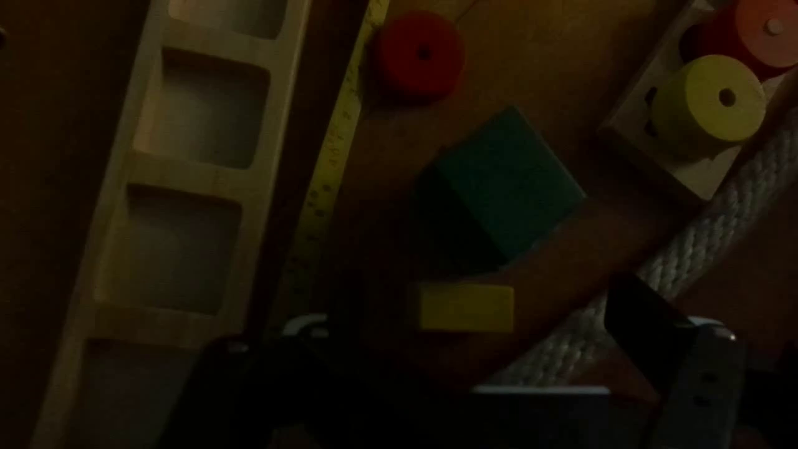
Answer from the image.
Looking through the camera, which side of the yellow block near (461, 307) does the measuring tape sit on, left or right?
left
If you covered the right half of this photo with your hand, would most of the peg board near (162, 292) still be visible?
yes
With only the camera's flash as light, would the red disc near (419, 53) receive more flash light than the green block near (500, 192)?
no
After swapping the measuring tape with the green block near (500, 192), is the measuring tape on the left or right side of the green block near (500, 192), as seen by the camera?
right
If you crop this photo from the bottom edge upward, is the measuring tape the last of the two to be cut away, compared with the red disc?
no
